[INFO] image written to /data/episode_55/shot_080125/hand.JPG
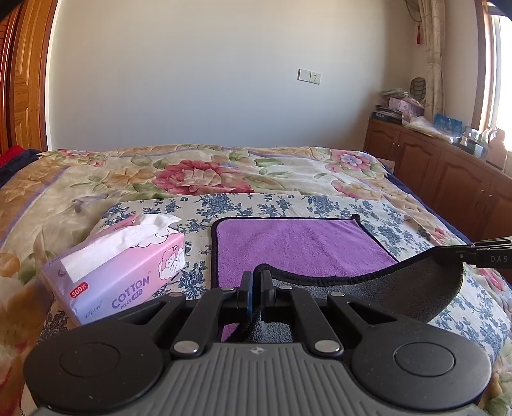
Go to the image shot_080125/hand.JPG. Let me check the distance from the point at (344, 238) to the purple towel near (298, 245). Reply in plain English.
It's about 3.7 in.
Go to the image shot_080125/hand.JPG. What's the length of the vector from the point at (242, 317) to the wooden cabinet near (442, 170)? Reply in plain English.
Approximately 58.1 in.
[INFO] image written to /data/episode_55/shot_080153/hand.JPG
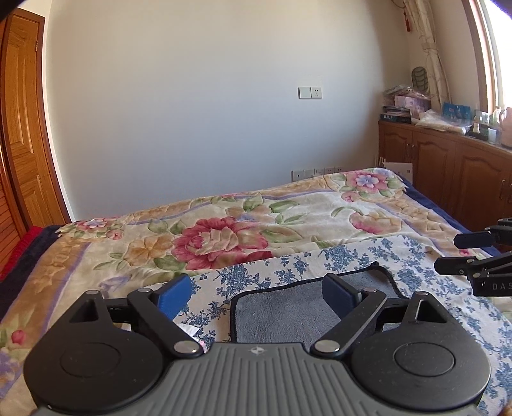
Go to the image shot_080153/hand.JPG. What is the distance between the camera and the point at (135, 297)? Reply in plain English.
About 3.5 in.
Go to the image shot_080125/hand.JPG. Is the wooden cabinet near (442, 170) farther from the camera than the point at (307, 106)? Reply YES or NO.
NO
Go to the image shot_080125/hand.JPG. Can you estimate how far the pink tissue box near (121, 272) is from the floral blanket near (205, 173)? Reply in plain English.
Approximately 20.1 in.
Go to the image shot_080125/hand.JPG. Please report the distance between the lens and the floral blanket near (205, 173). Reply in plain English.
It's about 26.2 in away.
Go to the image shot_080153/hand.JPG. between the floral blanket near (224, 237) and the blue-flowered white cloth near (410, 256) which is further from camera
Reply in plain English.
The floral blanket sits farther back.
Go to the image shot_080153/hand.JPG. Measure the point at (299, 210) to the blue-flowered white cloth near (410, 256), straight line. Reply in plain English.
I get 15.3 in.
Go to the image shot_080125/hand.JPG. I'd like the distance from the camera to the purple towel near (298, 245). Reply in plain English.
Maybe 14.1 in.
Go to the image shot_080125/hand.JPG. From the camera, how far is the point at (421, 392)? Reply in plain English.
The point at (421, 392) sits about 1.4 in away.
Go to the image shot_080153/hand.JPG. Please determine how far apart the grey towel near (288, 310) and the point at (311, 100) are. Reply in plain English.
Approximately 59.3 in.
